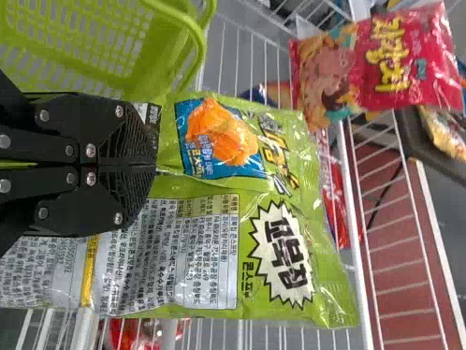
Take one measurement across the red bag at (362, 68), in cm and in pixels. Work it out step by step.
Actual size ≈ 21.8 cm
Edges: (293, 78), (454, 56)
Apparent size = √((454 − 293)² + (78 − 56)²) = 162 px
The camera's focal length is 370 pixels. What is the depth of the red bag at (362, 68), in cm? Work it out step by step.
Distance = focal length × actual size / apparent size = 370 × 21.8 / 162 = 49.8 cm
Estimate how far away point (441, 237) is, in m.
2.647
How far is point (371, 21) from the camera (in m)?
0.510
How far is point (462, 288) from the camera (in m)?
2.530
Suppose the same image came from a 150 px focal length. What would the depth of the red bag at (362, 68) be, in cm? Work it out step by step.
Distance = focal length × actual size / apparent size = 150 × 21.8 / 162 = 20.2 cm
